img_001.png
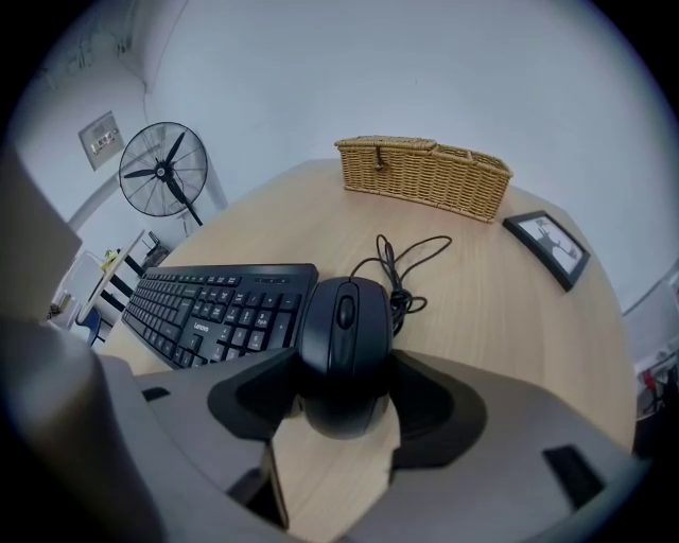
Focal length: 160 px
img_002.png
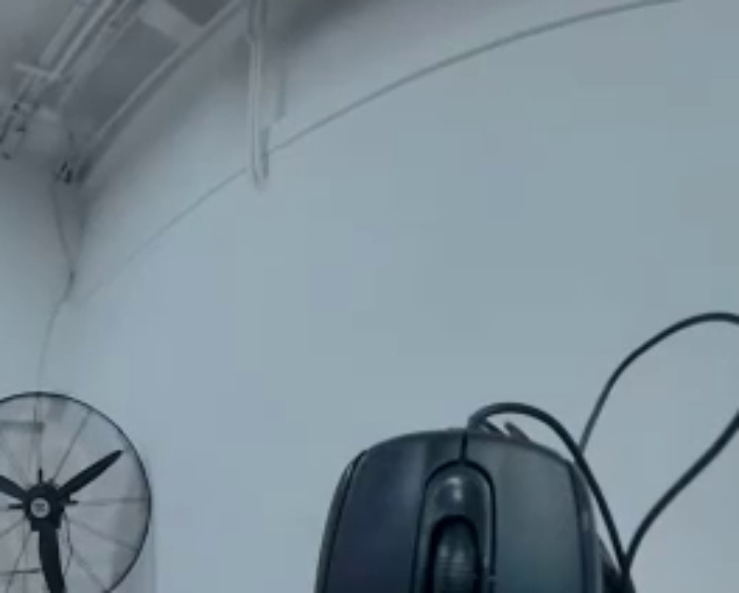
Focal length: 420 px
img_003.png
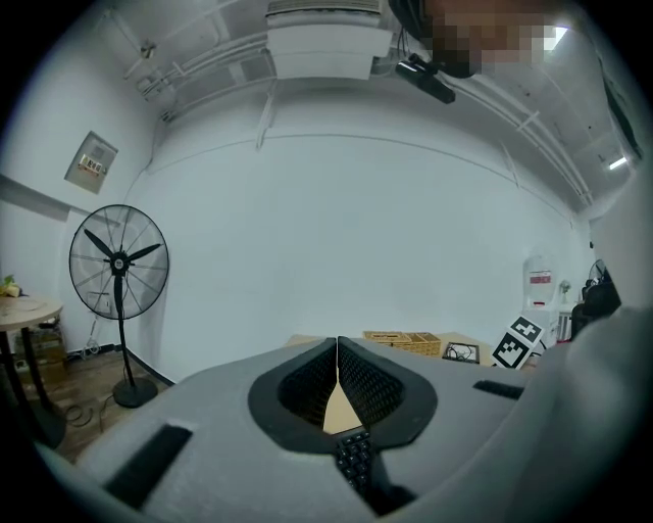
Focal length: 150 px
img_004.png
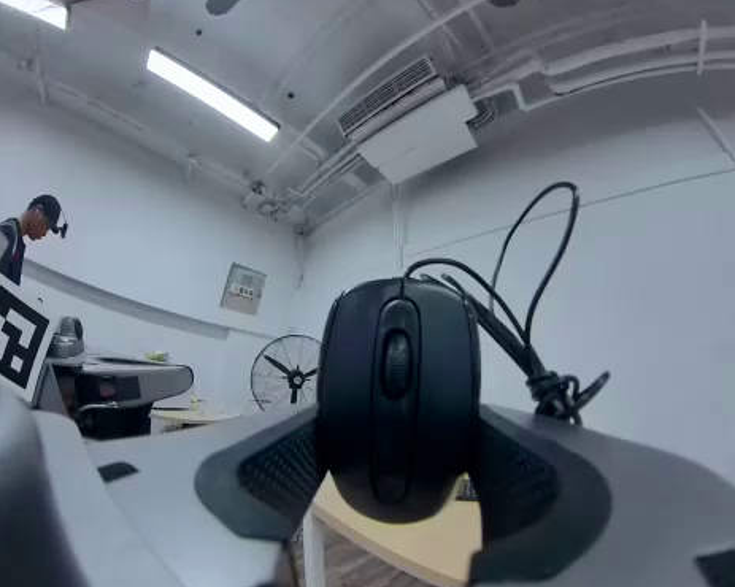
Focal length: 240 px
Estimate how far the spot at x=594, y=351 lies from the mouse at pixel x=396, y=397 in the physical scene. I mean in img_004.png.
A straight line from the mouse at pixel x=396, y=397 to the spot at x=594, y=351 would be 1385 millimeters long.
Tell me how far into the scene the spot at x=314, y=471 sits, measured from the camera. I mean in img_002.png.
Looking through the camera, the spot at x=314, y=471 is about 950 millimeters away.
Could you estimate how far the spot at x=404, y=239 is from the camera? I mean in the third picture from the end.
The spot at x=404, y=239 sits 1009 millimeters from the camera.
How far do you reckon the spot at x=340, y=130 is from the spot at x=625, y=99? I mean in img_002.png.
The real-world distance between the spot at x=340, y=130 and the spot at x=625, y=99 is approximately 756 millimeters.
